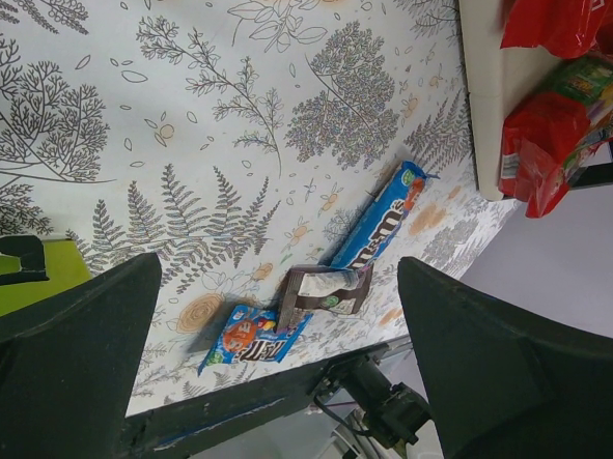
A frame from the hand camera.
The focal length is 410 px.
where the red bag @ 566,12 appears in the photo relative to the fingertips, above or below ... above
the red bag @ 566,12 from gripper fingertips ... 23.4 cm
